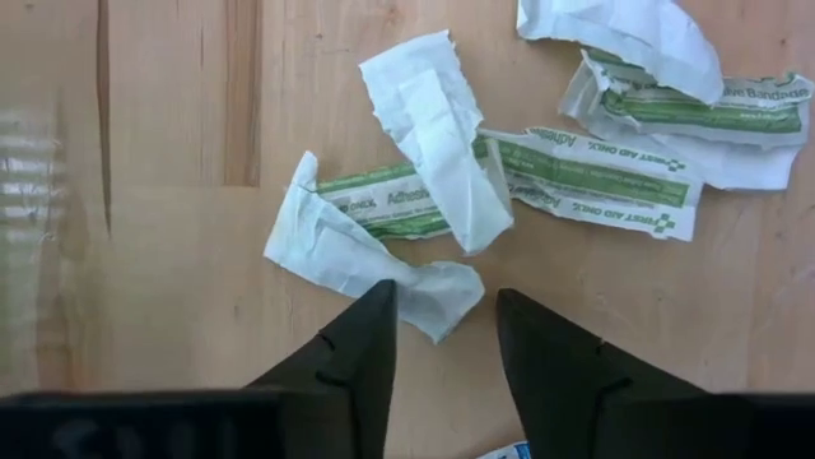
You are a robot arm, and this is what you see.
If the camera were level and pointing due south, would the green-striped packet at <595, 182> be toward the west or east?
west
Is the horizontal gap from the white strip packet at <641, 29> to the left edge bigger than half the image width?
yes
